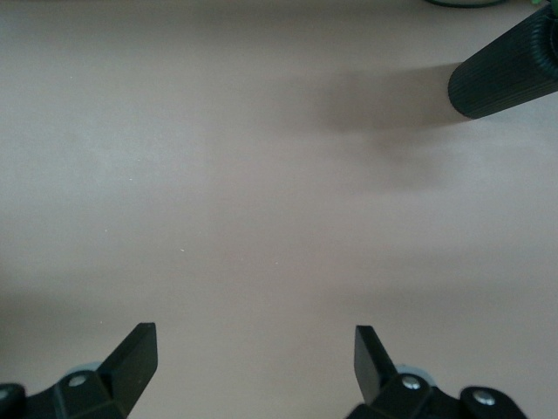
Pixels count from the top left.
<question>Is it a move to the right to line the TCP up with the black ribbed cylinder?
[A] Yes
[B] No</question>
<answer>A</answer>
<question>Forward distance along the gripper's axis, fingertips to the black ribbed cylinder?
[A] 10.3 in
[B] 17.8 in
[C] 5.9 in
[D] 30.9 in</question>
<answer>A</answer>
